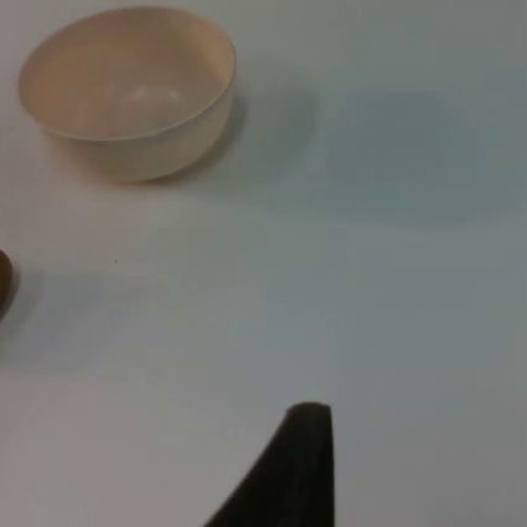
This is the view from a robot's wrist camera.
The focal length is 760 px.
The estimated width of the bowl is 14 cm.
